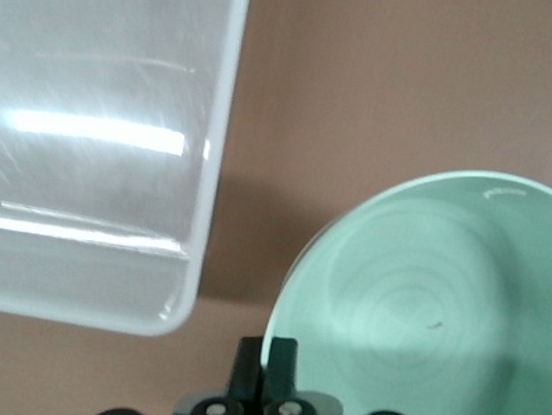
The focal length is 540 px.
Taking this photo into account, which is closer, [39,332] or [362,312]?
[362,312]

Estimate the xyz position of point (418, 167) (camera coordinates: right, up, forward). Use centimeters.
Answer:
(7.4, 2.1, 27.8)

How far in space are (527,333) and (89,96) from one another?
0.227 m

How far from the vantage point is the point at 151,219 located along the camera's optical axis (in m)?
0.277

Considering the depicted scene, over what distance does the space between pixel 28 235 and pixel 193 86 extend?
0.112 m

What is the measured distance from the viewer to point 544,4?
0.900ft

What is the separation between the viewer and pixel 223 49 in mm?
272

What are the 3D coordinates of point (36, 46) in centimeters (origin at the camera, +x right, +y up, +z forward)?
(-12.0, 8.1, 27.2)

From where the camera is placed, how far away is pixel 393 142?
277mm

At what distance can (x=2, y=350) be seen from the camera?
0.912ft

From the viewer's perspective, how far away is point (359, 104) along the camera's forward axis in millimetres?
276

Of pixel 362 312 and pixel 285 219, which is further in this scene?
pixel 285 219

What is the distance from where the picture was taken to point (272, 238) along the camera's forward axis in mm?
278

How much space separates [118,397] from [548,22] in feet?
0.977

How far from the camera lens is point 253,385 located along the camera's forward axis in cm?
13.4

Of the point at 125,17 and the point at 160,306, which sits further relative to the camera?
the point at 125,17

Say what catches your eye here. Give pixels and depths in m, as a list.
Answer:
- bowl [463, 335]: 0.203 m
- box [221, 128]: 0.265 m

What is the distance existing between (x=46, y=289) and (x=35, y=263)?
48 millimetres
